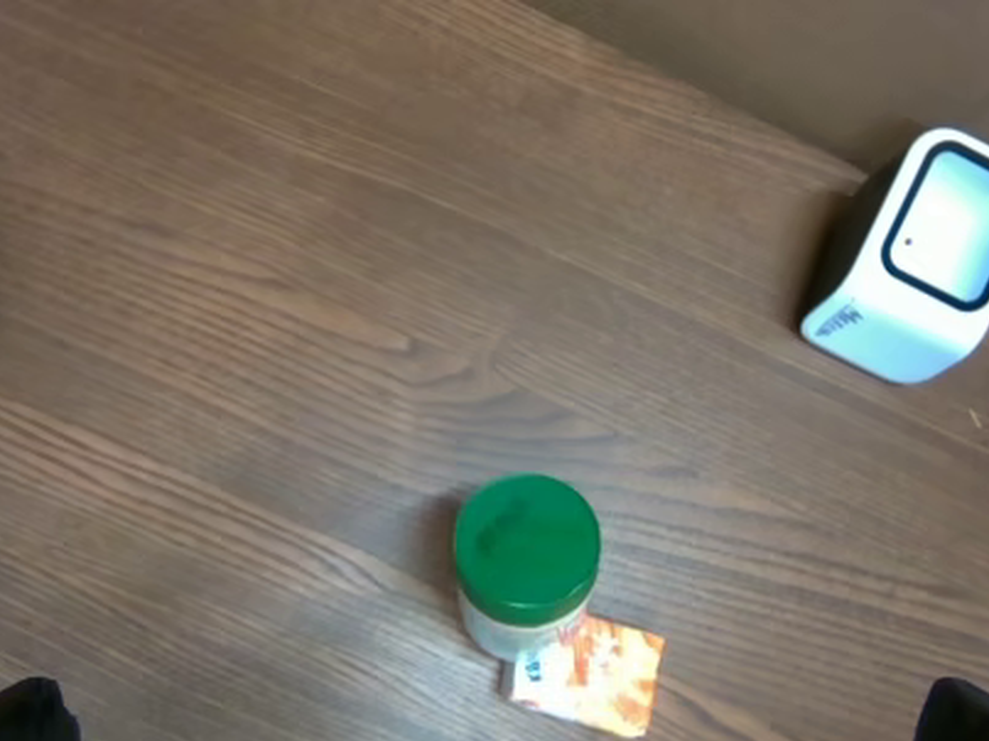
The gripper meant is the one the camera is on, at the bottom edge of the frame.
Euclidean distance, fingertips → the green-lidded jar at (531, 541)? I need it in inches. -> About 10.3 inches.
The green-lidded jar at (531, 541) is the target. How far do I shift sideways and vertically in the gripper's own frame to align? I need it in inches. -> Right by 1.3 inches, down by 4.8 inches.
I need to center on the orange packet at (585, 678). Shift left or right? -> Right.
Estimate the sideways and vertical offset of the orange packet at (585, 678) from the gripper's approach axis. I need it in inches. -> Right by 2.5 inches, down by 8.4 inches.
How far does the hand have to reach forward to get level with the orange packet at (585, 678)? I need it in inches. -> About 9.5 inches.
